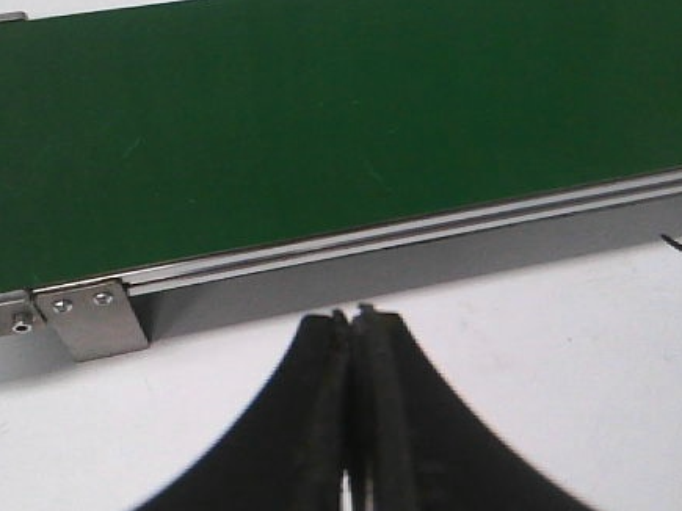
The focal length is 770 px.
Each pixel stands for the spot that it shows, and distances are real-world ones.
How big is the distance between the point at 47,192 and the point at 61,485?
124mm

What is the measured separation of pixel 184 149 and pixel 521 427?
0.641ft

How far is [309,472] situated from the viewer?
0.077 meters

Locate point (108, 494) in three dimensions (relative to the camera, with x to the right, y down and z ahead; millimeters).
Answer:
(-97, 100, 336)

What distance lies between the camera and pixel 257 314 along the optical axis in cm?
37.7

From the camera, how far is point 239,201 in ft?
1.068

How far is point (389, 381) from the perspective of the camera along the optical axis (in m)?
0.096

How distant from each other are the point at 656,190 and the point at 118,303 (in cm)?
24.1

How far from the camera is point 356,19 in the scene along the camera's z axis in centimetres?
37.8

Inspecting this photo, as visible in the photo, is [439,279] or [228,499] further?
[439,279]

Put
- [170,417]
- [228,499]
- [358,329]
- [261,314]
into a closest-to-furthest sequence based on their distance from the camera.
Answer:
1. [228,499]
2. [358,329]
3. [170,417]
4. [261,314]

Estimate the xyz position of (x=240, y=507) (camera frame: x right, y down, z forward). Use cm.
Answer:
(-0.9, 2.2, 7.0)

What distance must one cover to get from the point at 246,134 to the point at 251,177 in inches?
0.95

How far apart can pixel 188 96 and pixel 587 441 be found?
23.8 centimetres

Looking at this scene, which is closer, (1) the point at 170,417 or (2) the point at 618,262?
(1) the point at 170,417

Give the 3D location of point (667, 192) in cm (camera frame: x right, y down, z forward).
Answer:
(15.0, -2.9, 35.3)

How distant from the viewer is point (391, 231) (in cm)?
32.4

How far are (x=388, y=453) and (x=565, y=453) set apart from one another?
0.954ft

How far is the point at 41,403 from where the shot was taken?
0.354 m

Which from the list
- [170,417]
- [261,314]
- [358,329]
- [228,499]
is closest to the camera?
[228,499]

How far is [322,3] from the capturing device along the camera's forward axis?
38.2 centimetres

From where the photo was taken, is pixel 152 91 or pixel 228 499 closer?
pixel 228 499

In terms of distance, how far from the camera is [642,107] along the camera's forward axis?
357 mm
